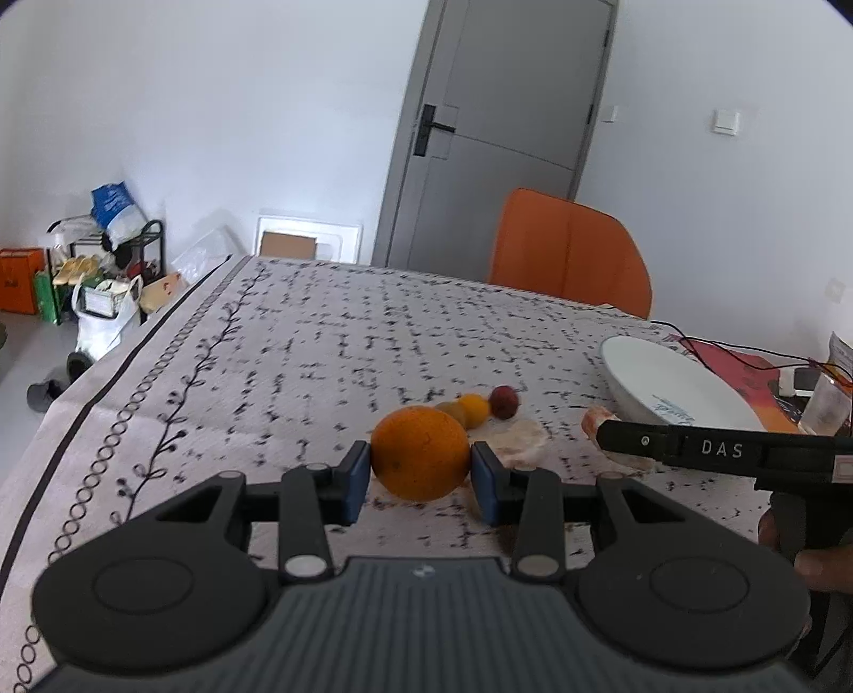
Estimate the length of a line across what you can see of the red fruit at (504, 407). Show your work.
Actual size: about 2.5 cm
Edge pixels: (504, 385), (504, 419)
Size in the image = 419 - 385 = 34 px
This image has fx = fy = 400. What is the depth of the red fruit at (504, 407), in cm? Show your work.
Distance = focal length * actual size / size in the image = 400 * 2.5 / 34 = 29.4 cm
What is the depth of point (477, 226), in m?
1.710
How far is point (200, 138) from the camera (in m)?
1.321
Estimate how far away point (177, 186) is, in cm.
140.2
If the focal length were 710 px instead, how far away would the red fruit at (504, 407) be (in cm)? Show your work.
Distance = focal length * actual size / size in the image = 710 * 2.5 / 34 = 52.2 cm
